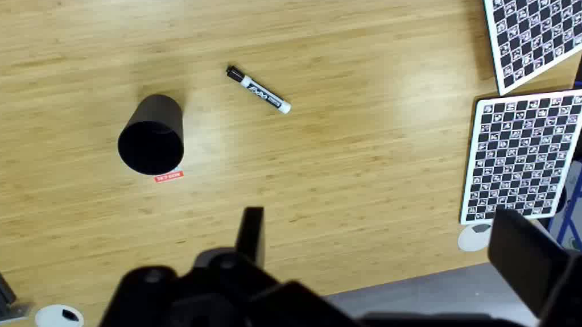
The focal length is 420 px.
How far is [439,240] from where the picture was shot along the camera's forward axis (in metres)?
0.945

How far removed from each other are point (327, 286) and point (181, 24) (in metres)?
0.653

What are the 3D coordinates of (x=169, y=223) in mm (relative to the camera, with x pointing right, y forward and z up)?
(-236, 813, -116)

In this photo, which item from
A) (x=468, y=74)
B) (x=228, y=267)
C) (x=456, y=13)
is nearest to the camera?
(x=228, y=267)

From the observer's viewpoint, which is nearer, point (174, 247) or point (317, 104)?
point (317, 104)

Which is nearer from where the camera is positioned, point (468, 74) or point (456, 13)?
point (456, 13)

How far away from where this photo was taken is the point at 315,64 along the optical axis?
2.237 feet

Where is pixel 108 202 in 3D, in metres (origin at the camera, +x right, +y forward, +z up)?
(-0.332, 0.769, -0.072)

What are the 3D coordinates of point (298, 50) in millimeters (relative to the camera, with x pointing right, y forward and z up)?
(12, 666, 179)

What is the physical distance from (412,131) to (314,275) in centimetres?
40.0

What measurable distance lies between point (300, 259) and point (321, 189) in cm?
18.5

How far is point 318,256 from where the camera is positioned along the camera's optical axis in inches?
35.85

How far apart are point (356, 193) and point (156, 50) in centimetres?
45.1

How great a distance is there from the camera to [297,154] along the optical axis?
2.522ft

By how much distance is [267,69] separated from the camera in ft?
2.216

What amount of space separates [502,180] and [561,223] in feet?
4.871

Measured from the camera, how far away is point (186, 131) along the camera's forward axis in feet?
2.341

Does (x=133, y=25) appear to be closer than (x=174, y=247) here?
Yes

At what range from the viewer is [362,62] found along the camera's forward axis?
691mm

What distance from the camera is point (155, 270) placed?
0.108 metres

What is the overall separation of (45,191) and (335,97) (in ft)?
1.737

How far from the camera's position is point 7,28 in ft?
1.931

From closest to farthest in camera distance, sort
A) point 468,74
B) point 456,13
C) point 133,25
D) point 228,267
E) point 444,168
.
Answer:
1. point 228,267
2. point 133,25
3. point 456,13
4. point 468,74
5. point 444,168
